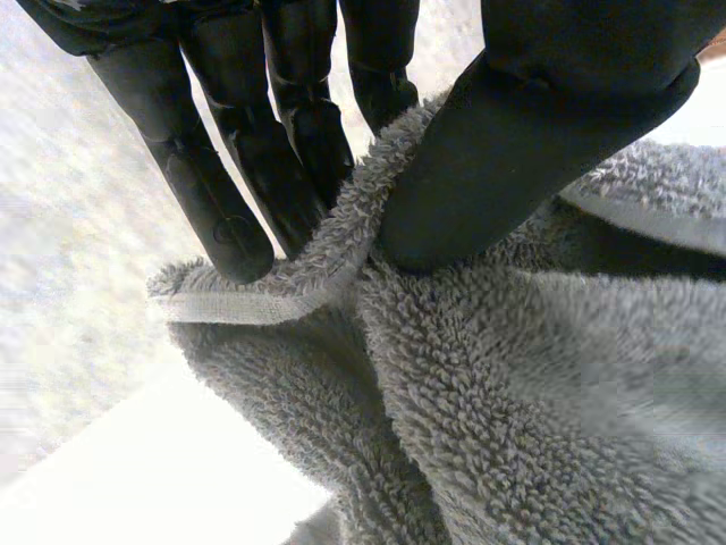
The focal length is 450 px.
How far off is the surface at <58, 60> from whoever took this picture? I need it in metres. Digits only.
0.541

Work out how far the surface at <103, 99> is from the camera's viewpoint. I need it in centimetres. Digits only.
56.9

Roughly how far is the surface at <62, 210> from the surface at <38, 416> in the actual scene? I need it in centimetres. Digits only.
26.1

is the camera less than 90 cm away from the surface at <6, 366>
yes

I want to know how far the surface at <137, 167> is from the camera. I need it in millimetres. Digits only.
595

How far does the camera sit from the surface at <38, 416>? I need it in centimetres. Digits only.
55.7

